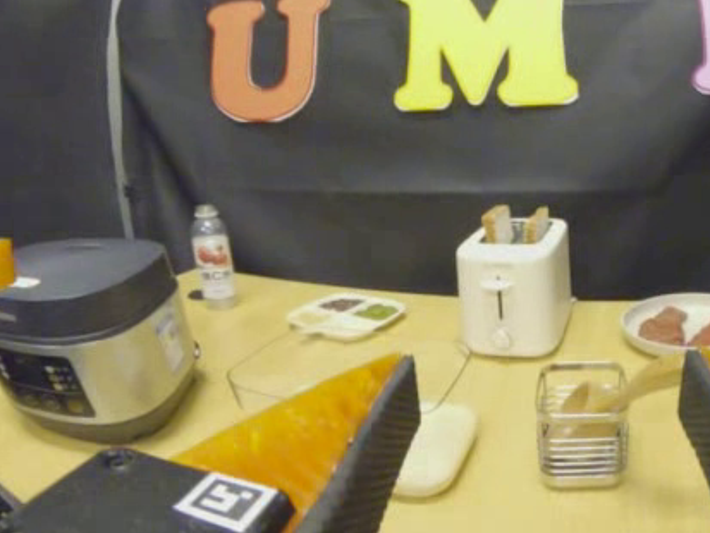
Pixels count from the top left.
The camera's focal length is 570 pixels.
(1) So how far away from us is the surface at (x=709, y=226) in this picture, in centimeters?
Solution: Looks like 80.9 cm.
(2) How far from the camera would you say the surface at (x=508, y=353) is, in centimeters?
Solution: Maybe 70.0 cm.
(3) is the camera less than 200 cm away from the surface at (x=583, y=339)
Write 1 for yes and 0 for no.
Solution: 1
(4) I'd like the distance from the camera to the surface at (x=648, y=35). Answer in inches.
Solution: 30.4 in from the camera.
